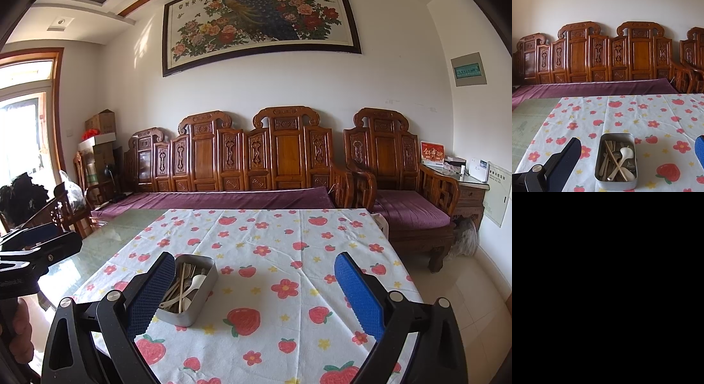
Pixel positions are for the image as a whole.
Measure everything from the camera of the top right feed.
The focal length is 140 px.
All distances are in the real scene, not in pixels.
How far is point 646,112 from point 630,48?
95.4 centimetres

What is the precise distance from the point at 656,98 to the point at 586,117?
1.457ft

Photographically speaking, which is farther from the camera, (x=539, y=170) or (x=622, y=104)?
(x=622, y=104)

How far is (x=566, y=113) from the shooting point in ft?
2.573

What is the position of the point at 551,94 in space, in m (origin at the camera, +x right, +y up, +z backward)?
(-0.569, 0.018, -1.338)

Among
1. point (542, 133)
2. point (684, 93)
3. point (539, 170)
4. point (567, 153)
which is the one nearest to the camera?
point (539, 170)

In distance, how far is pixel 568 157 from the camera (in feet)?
0.316

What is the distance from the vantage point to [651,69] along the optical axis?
4.844ft

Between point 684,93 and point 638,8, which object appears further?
point 638,8

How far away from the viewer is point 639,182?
367mm

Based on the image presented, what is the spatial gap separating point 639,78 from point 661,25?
674mm

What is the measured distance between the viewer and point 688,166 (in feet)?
1.253

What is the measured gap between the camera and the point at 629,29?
1.414 m

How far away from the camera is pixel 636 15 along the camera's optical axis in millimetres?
1383

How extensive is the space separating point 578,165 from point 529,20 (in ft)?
6.271

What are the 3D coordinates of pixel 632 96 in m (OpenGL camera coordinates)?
(0.161, -0.001, -0.915)

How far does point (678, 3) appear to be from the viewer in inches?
48.60
